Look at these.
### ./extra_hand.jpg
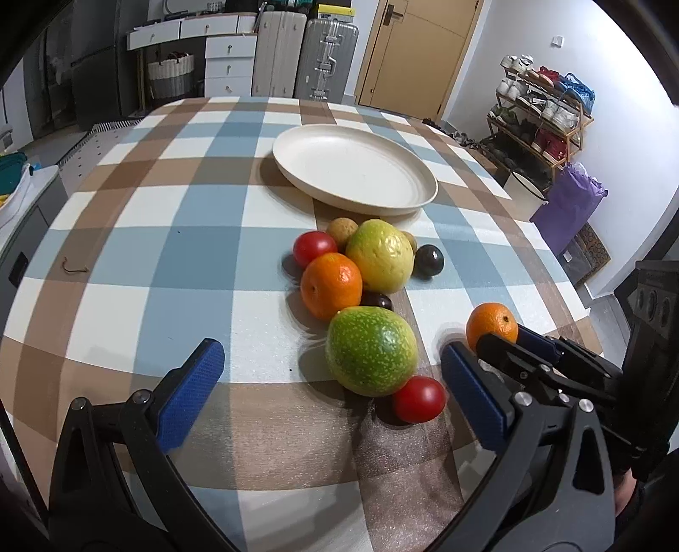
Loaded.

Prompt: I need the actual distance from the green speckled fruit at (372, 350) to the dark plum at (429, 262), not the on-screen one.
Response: 11.8 cm.

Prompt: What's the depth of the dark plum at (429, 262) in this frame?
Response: 20.7 cm.

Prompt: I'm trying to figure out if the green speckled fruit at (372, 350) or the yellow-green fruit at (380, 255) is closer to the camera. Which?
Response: The green speckled fruit.

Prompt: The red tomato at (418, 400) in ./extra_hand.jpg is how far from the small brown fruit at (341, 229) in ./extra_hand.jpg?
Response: 13.1 cm.

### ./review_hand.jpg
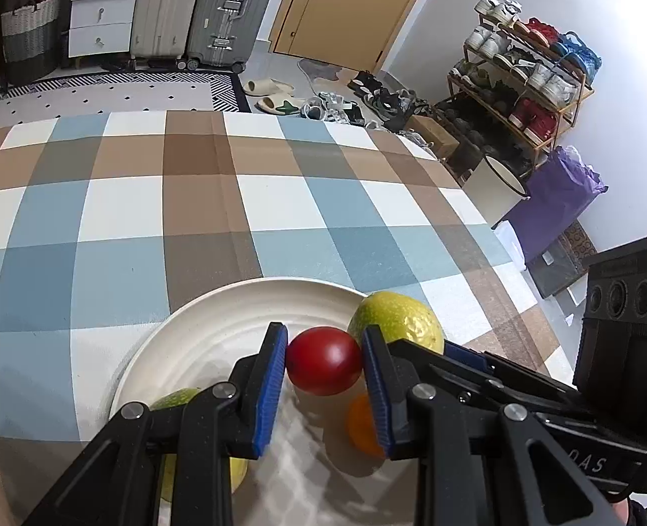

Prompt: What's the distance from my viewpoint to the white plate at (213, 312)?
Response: 15.3 cm.

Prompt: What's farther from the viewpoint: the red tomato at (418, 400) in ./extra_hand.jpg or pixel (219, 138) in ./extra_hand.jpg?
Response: Pixel (219, 138) in ./extra_hand.jpg.

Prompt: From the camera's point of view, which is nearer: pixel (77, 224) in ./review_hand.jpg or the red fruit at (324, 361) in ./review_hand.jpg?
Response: The red fruit at (324, 361) in ./review_hand.jpg.

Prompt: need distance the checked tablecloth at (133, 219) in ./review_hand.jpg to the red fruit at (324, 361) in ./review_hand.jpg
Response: 17.1 cm.

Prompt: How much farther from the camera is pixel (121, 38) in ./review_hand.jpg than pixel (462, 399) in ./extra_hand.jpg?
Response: 85.9 cm.

